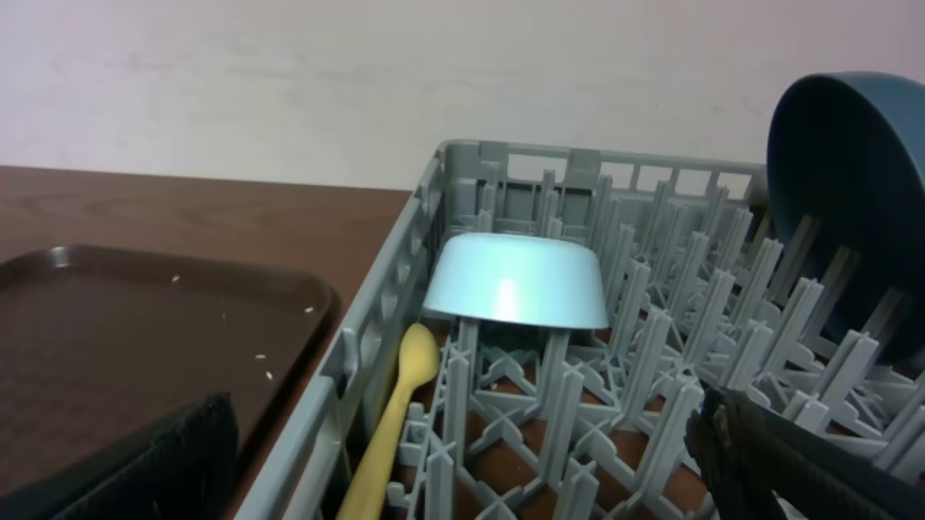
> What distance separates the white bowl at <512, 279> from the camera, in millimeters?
254 millimeters.
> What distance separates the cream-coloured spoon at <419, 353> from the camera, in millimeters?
302 millimeters.
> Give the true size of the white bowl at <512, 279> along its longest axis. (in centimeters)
9.9 centimeters.
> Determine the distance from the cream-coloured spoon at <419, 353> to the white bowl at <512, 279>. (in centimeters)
8.8 centimeters.
